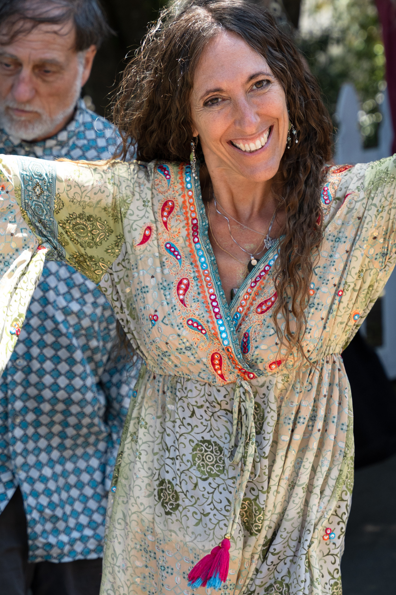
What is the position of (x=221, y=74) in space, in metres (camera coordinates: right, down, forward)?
(0.05, -0.45, 2.17)

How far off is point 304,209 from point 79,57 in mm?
1003

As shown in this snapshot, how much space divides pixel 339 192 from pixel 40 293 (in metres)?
0.91

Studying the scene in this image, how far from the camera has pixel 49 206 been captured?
227cm

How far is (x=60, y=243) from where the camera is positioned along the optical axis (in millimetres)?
2302

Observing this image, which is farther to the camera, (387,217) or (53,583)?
(53,583)

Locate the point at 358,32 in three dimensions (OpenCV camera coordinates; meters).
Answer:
(1.48, -2.44, 9.79)

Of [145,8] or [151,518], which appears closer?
[151,518]

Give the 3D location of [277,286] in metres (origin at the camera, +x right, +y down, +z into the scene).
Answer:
(0.16, -0.02, 2.16)

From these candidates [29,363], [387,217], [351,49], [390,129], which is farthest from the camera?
[351,49]

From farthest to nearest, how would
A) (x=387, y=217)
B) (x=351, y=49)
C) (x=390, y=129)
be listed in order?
(x=351, y=49) > (x=390, y=129) > (x=387, y=217)

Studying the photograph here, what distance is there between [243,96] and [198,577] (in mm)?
991

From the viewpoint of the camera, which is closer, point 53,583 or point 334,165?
point 334,165

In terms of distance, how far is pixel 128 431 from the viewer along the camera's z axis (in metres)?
2.40

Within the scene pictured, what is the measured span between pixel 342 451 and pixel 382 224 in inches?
19.3

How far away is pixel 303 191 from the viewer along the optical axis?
7.24 feet

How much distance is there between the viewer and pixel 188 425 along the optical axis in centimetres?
228

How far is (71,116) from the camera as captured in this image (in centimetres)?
289

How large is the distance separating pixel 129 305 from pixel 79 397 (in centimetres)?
54

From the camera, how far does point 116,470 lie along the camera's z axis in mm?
2436

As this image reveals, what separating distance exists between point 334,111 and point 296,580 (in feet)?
15.3

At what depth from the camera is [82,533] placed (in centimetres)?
281

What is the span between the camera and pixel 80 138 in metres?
2.90
